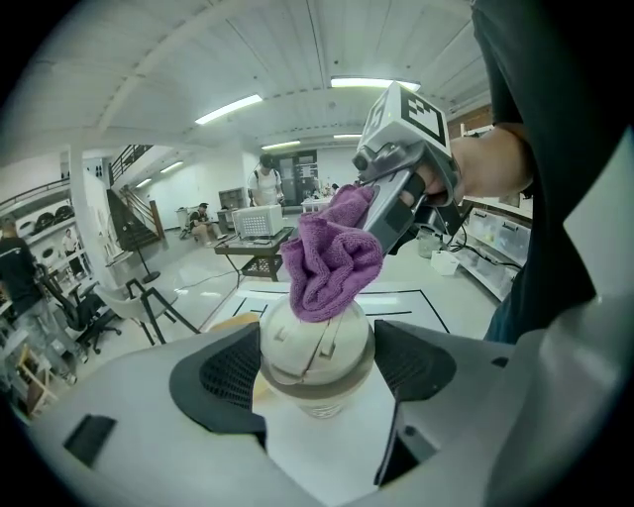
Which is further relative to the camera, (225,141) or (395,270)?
(225,141)

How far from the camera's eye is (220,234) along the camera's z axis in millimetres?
4105

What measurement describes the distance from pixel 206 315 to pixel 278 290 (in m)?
1.57

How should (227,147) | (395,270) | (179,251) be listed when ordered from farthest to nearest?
(227,147) → (179,251) → (395,270)

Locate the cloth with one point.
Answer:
(332,262)

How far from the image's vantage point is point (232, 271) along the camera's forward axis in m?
2.21

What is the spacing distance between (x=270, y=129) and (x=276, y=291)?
511.2cm

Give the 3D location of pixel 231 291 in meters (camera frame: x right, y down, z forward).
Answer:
(-1.125, 0.511, 1.755)

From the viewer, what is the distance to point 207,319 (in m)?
1.32

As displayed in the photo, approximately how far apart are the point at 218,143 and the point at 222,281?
4411 millimetres

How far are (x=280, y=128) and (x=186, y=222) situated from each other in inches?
154.13

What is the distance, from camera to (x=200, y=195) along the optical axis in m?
4.21

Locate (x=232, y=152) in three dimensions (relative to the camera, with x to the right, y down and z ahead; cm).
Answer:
(-256.0, -301.1, 362.4)

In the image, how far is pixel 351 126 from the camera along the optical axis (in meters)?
3.87

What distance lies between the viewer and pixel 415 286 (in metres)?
0.41

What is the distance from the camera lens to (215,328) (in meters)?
0.27

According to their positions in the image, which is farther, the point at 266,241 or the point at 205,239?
the point at 205,239

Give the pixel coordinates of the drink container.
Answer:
(317, 359)

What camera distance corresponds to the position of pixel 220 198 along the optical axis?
4.23 m
